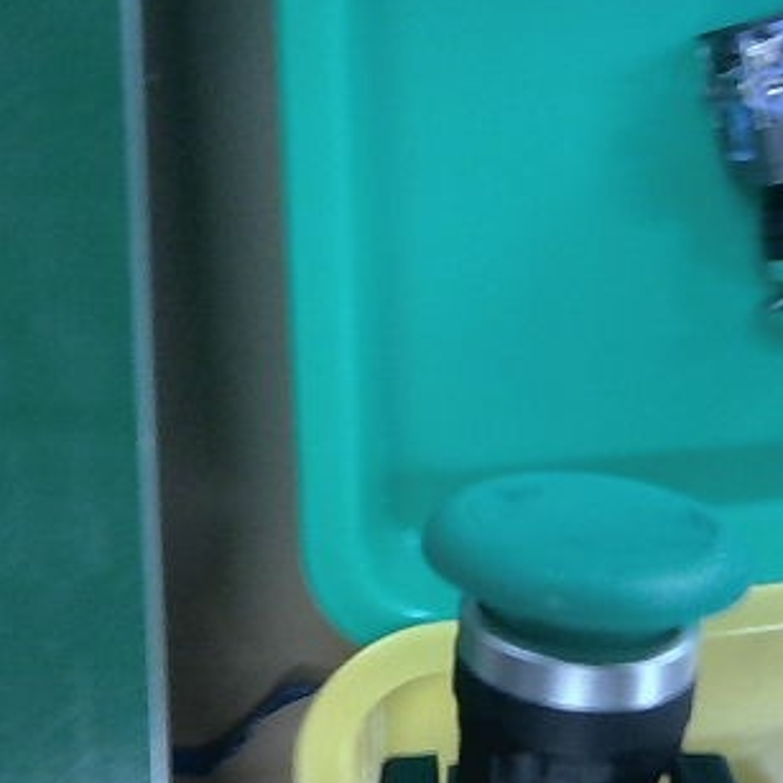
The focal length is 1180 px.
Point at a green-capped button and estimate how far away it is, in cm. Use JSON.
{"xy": [572, 554], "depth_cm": 13.3}
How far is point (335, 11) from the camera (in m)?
0.258
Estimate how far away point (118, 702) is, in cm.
24.1
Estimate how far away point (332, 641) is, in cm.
32.5
